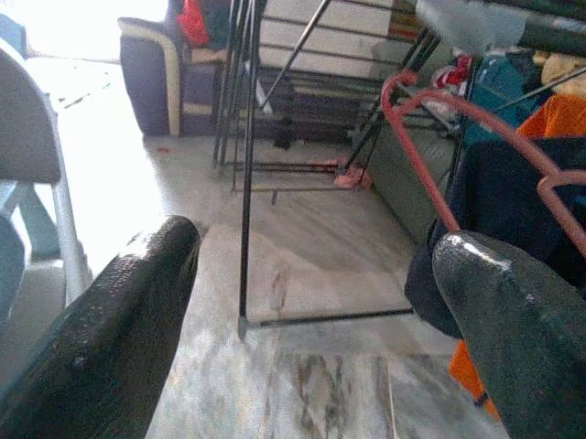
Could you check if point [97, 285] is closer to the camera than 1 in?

no

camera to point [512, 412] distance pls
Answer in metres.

Estimated at 0.072 m.

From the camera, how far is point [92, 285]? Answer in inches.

I'd say 2.6 in.

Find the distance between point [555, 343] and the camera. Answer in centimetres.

Maybe 6.1 cm.

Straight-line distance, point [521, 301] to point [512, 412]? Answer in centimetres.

Straight line: 2.2 cm.

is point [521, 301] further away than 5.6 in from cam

no

